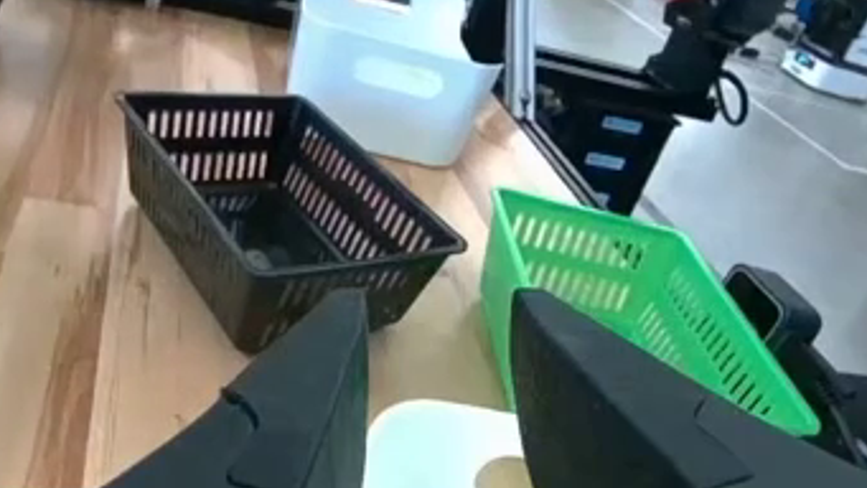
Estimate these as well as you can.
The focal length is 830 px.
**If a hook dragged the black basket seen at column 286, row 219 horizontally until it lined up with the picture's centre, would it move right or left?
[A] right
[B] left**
A

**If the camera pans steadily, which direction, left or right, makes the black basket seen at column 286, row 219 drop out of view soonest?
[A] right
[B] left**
A

